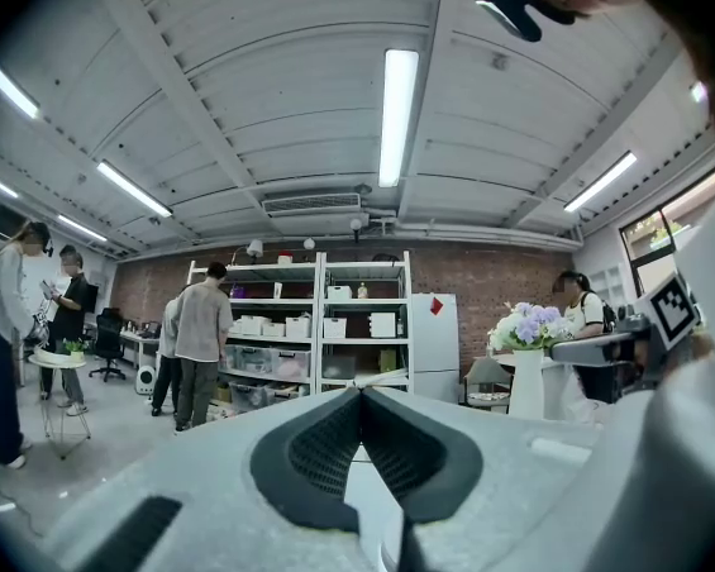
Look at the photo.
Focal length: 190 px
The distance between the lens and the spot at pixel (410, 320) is 189 cm.
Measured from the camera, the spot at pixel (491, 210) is 252 cm away.
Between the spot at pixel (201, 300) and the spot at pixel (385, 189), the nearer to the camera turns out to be the spot at pixel (201, 300).
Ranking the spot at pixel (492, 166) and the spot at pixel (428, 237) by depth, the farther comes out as the spot at pixel (428, 237).
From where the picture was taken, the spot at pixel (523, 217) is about 228 cm away.
